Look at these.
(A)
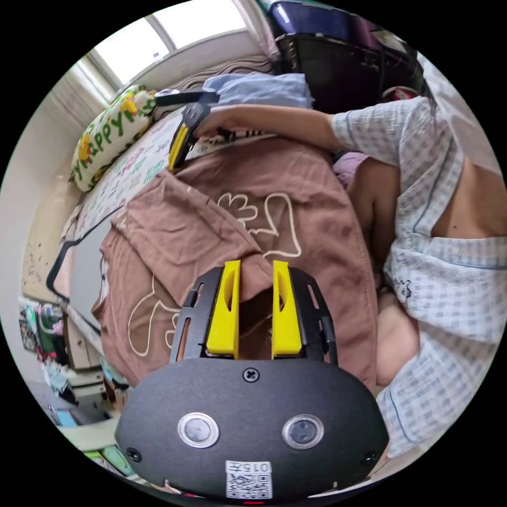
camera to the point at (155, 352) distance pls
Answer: around 238 millimeters
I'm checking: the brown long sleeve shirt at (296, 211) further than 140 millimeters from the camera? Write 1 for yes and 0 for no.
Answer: 1
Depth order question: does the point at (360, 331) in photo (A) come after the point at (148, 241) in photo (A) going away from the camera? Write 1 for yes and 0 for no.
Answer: 0
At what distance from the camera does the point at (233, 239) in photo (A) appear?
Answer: around 250 millimeters
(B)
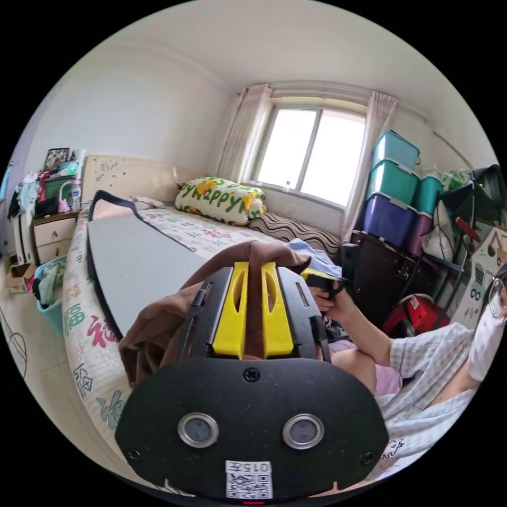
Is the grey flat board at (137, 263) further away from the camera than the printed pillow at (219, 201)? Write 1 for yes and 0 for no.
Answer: 0
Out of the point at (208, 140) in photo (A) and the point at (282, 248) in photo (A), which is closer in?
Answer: the point at (282, 248) in photo (A)
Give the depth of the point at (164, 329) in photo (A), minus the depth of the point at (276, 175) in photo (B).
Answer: -1953 millimeters
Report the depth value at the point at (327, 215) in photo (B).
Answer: around 1775 millimeters
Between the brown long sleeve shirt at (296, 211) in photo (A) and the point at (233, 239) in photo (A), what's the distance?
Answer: around 118 millimeters
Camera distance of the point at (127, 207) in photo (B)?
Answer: around 1196 millimeters
